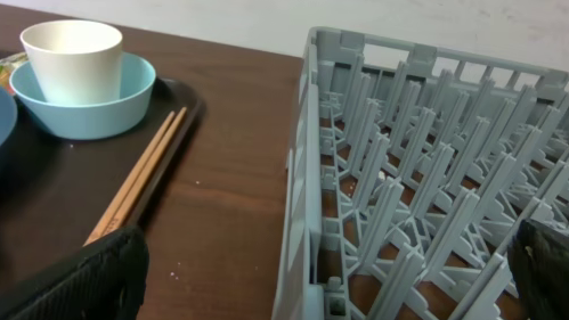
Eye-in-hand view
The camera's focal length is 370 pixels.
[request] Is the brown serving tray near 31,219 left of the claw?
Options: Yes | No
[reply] Yes
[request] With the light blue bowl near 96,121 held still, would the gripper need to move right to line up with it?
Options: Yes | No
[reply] No
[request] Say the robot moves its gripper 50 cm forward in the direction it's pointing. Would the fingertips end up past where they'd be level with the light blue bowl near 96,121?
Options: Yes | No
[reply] Yes
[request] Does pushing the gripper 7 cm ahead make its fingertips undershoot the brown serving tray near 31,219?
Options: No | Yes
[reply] Yes
